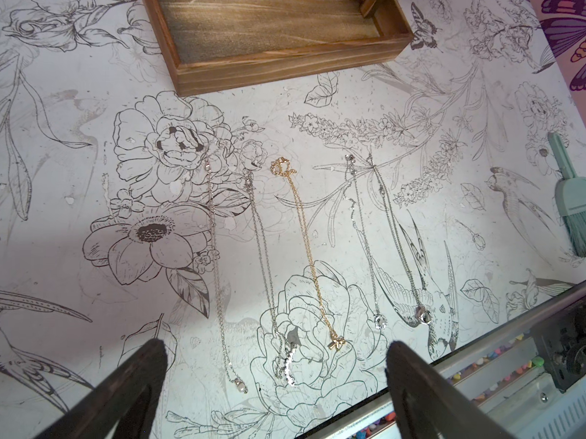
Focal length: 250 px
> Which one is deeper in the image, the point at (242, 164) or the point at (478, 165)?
the point at (478, 165)
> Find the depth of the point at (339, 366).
24.1 centimetres
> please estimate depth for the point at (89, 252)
18.5 centimetres
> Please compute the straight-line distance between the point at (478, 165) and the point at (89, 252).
48.0 centimetres
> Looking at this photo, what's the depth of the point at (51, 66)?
19.8 centimetres
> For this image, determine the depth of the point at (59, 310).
17.2 centimetres
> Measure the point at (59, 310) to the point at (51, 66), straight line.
19.4 centimetres
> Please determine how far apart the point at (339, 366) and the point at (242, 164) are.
20.7 centimetres
